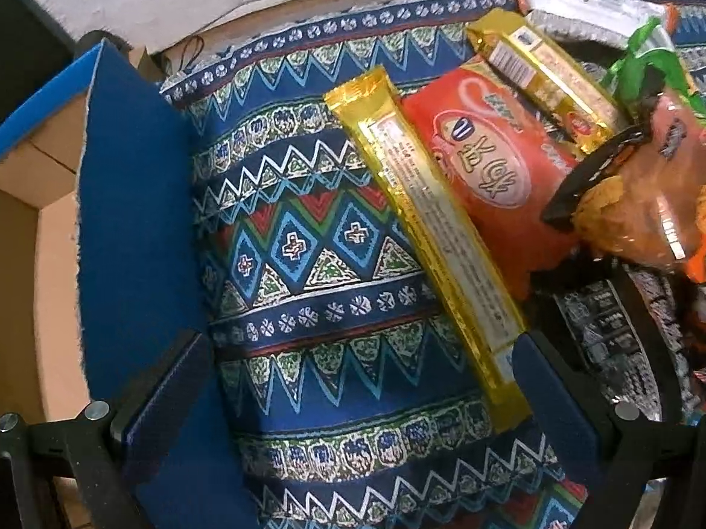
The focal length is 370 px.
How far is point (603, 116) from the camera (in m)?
0.200
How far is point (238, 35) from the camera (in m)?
0.801
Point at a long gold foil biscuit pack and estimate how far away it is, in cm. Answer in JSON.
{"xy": [435, 236], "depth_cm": 18.1}
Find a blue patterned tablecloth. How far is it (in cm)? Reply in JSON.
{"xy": [302, 242], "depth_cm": 20.9}
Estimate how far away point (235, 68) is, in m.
0.264
